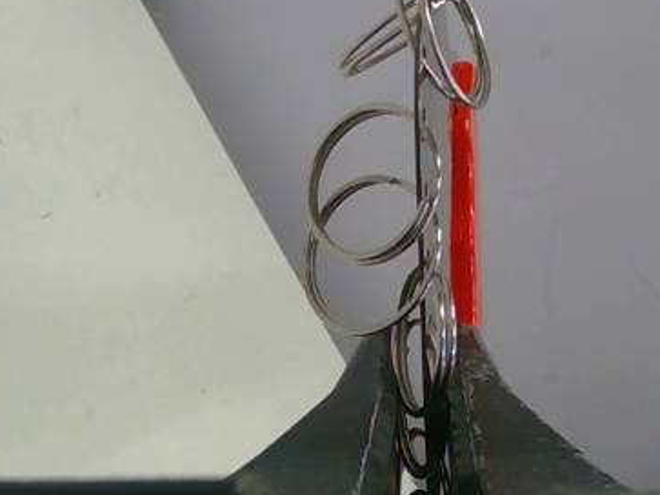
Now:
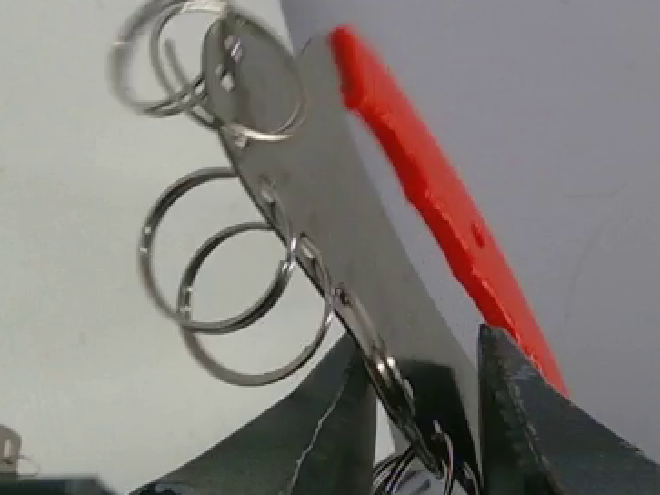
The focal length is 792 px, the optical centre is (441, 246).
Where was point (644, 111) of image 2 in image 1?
[568, 95]
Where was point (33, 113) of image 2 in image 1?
out of view
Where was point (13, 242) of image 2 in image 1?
out of view
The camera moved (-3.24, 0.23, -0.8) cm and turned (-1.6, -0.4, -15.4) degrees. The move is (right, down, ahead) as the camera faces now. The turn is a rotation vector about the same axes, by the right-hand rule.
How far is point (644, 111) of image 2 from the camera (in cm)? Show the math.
In image 1: (568, 95)
Lens distortion: small
Without the rotation = (568, 95) rotated by (1.6, 0.4, 15.4) degrees = (613, 112)
Disparity in x = 613 - 644 = -31 px
Pixels from centre = 613 - 441 = 172 px
Depth = (focal length · move right - pixels from centre · move ahead) / disparity = (792 · (-3.24) - 172 · (-0.8)) / (-31) = (-2566.08 - (-137.6)) / (-31) = -2428.48 / (-31) = 78.3 cm
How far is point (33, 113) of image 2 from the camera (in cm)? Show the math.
In image 1: out of view, so can't triangulate
Depth by eye ≈ 49.3 cm
